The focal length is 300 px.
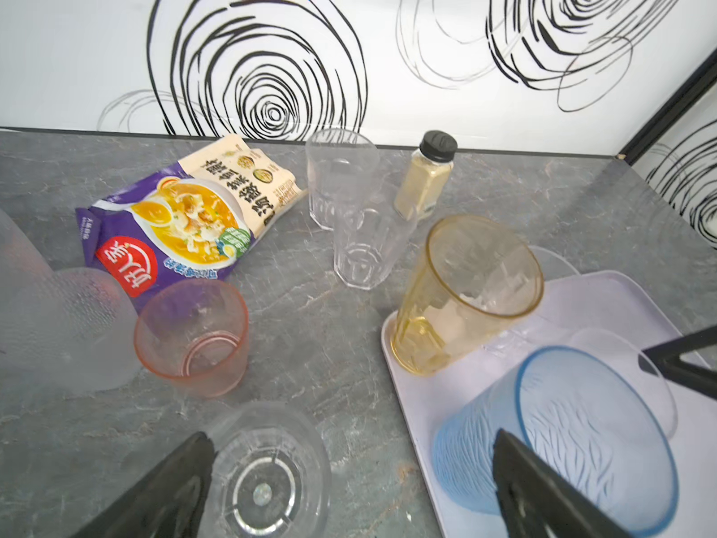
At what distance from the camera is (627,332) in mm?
379

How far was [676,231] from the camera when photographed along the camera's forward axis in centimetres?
53.2

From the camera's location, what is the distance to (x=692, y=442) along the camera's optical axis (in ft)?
1.025

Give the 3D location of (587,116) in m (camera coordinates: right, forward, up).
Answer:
(0.448, 0.599, 0.278)

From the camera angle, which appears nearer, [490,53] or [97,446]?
[97,446]

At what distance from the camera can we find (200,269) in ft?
1.034

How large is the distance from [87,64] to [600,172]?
2.821 feet

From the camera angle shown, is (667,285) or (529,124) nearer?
(667,285)

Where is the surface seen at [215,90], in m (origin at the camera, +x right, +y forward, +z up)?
(-0.212, 0.446, 0.247)

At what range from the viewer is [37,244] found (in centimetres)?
30.7

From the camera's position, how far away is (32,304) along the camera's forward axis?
0.688ft

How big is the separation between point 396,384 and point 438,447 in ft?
0.190

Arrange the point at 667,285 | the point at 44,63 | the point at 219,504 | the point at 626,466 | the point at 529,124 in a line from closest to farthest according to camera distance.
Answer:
the point at 626,466 < the point at 219,504 < the point at 44,63 < the point at 667,285 < the point at 529,124

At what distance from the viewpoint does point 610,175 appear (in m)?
0.603

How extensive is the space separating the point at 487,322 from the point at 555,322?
24.3cm

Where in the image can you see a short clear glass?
[267, 469]

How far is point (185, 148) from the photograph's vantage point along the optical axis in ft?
1.399

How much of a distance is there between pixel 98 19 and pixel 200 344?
0.400 metres
